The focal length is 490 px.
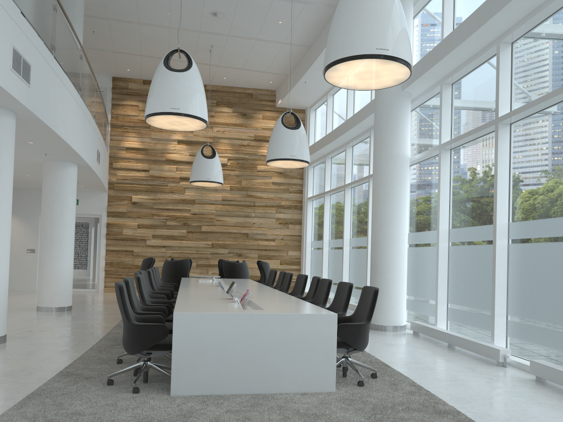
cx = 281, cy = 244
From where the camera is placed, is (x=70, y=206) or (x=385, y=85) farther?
(x=70, y=206)

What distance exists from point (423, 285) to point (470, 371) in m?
3.32

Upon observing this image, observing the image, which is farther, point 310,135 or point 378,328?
point 310,135

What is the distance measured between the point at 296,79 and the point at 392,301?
7.82 m

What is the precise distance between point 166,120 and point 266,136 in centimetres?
936

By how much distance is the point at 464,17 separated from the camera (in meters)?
7.78

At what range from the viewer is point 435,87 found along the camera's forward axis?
830 cm

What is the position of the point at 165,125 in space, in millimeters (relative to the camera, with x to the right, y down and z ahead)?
(-1657, -1708, 6981)

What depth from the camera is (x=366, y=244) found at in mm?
11630

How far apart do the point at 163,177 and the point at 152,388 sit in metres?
11.6

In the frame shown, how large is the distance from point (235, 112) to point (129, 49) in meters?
3.82

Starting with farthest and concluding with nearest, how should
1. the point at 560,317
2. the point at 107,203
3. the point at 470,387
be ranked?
the point at 107,203 → the point at 560,317 → the point at 470,387

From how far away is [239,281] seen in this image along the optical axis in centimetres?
976

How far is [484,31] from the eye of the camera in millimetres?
6388

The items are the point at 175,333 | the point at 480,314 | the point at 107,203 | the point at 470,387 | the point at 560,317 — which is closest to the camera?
the point at 175,333

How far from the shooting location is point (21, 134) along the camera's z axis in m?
7.87

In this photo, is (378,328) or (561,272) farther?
(378,328)

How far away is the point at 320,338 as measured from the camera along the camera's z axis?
178 inches

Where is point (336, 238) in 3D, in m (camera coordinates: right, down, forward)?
(1.54, -0.18, 13.63)

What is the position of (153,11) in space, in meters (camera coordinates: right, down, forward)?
(-2.88, -5.26, 10.99)

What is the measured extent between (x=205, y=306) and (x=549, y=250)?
13.0 feet

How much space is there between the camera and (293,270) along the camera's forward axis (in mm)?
15895

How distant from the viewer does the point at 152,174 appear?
15263mm
